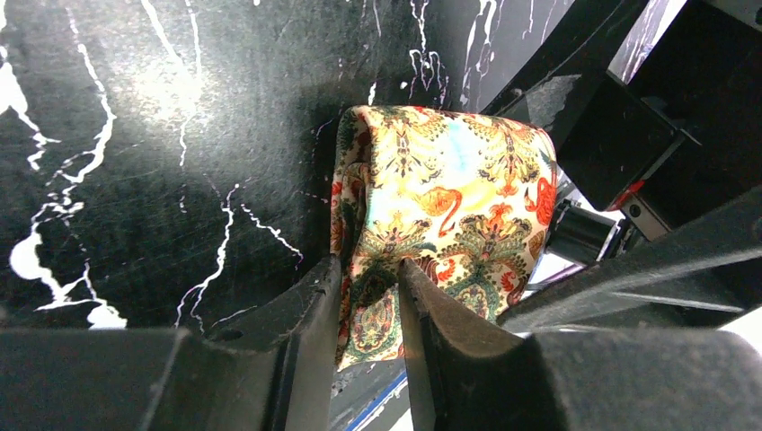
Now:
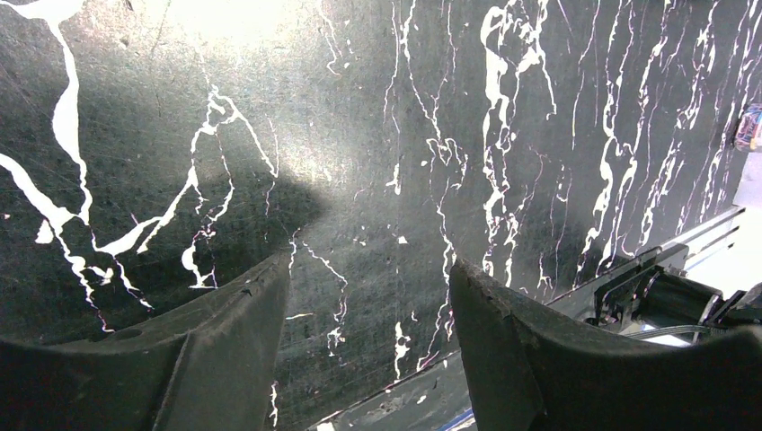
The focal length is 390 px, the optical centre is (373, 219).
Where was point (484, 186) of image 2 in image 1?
hidden
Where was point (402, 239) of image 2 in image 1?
hidden
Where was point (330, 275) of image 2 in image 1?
[281, 249]
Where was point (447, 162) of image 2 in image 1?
[428, 86]
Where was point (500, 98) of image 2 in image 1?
[489, 2]
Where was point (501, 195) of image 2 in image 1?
hidden
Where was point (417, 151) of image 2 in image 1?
[398, 66]
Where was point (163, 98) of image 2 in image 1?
out of view
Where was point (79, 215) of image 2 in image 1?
out of view
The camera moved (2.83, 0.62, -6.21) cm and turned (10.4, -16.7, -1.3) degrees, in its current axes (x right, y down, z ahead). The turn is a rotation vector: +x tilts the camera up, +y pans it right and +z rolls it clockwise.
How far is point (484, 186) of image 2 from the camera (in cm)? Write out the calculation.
In image 1: hidden, so can't triangulate
Depth by eye ≈ 23.8 cm
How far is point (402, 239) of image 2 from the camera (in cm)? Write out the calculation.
In image 1: hidden, so can't triangulate
Depth by eye ≈ 21.2 cm
